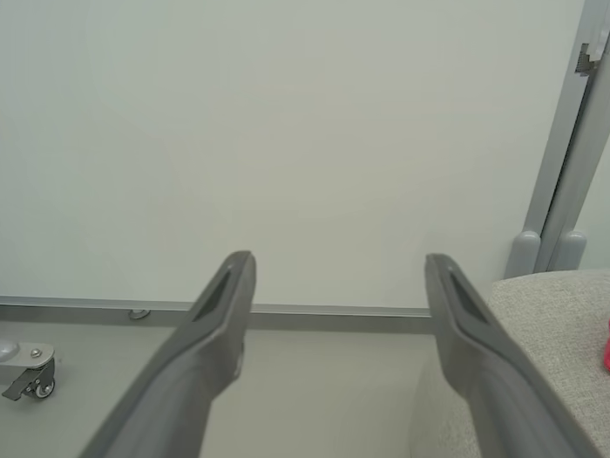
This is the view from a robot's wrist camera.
Query: How far back from the lens is the spot at pixel column 228, row 30 in cm? A rough figure will do.
Result: 51
Query: Looking at this photo, what's the depth of the spot at pixel column 399, row 27 in cm? A rough figure will do.
Result: 49
Query: Estimate the distance between the camera and the spot at pixel column 212, row 24. (Unit: cm) A rough figure will do.
Result: 50
